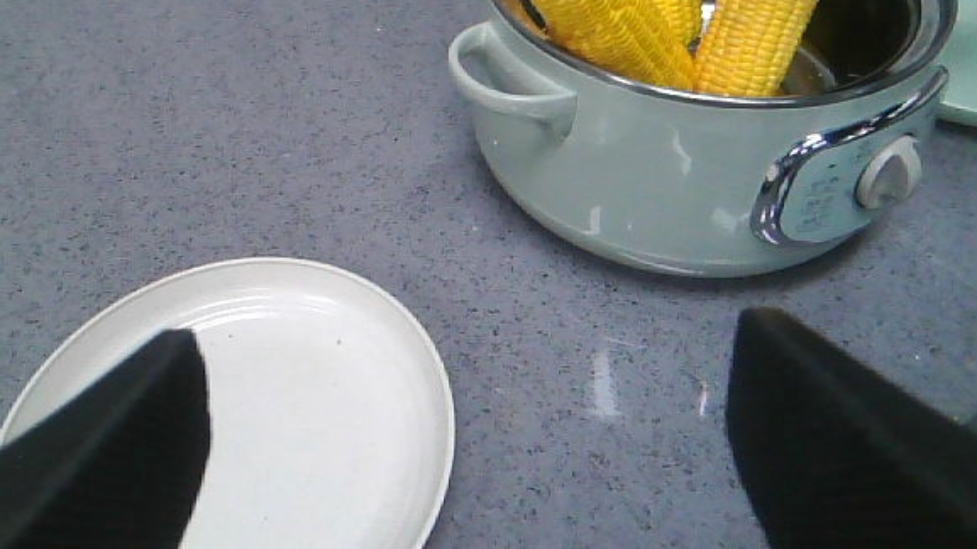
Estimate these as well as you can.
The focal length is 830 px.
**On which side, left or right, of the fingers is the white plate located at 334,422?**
Left

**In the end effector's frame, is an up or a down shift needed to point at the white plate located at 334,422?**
Down

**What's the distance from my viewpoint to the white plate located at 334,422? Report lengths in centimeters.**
39.0 centimeters

